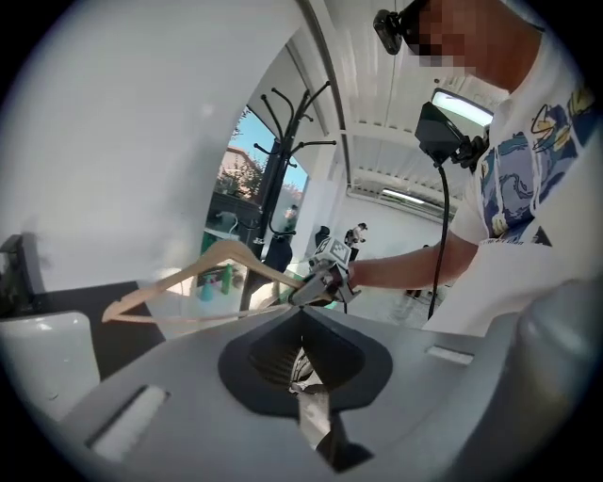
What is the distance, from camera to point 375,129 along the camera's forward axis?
1.683 m

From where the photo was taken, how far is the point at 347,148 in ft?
7.655

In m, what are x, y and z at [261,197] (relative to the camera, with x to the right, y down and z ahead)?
(-0.399, -0.407, 1.356)

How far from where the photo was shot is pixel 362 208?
400.7cm

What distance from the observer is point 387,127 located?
160.9 cm

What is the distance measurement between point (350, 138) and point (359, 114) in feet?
1.422

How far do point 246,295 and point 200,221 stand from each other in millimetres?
397

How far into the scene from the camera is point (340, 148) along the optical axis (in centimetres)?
228.2

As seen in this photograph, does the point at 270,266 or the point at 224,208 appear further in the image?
the point at 224,208

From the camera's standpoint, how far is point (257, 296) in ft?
4.202

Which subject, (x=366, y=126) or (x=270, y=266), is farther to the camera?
(x=366, y=126)

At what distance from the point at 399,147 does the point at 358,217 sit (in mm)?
2349

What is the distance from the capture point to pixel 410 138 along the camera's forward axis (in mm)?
1517

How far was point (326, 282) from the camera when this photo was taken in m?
0.306

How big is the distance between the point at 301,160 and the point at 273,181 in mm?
1209

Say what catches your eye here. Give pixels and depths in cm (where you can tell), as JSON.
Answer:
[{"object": "hanger", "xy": [203, 268]}, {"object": "coat rack", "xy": [281, 179], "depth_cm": 59.3}]

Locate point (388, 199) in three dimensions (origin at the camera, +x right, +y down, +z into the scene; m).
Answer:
(2.527, -1.136, 3.694)

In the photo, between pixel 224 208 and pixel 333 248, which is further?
pixel 224 208
